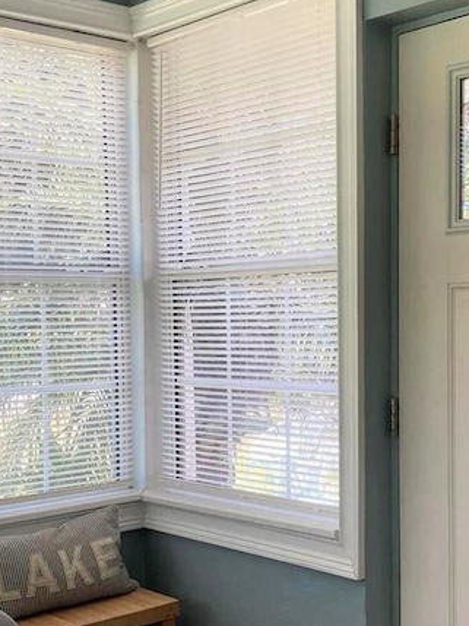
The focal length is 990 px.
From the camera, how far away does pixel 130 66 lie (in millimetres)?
3324

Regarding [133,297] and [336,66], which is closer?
[336,66]

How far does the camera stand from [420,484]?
8.51ft

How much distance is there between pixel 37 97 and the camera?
10.2 feet

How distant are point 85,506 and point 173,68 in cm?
143

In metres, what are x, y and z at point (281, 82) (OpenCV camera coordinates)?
(0.13, -0.65, 2.85)

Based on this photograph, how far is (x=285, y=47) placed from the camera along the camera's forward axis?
2.83 m

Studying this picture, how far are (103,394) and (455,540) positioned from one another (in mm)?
1289

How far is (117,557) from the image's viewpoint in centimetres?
304

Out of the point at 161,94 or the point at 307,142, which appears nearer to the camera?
the point at 307,142

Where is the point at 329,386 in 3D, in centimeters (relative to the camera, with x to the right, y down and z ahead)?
(26, 20, 271)

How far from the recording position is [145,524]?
130 inches

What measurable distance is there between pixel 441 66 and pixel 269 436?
1136mm

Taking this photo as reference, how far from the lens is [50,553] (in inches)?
114

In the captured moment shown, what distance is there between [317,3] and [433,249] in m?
0.75

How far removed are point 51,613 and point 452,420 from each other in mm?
1286

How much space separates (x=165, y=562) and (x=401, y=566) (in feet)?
3.05

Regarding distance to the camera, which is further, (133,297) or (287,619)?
(133,297)

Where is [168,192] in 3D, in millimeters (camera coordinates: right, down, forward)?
(-211, -389, 3254)

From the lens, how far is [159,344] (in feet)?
10.8

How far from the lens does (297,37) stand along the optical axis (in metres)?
2.79
